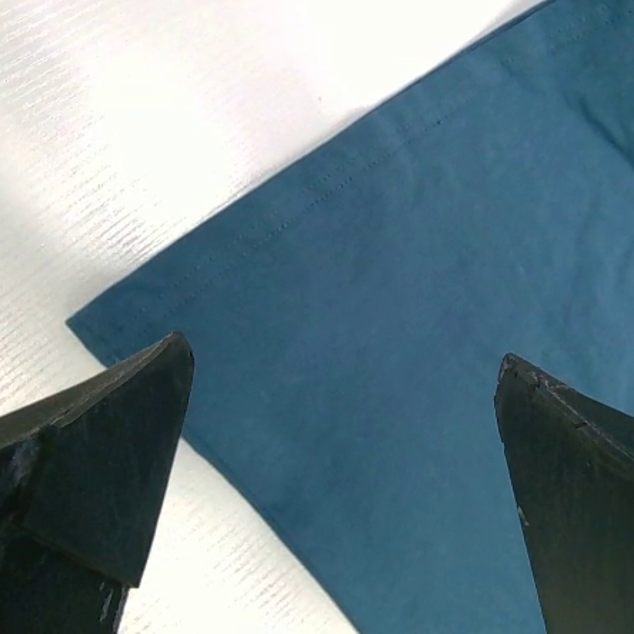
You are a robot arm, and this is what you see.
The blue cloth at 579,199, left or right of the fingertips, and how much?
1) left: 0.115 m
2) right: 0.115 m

2)

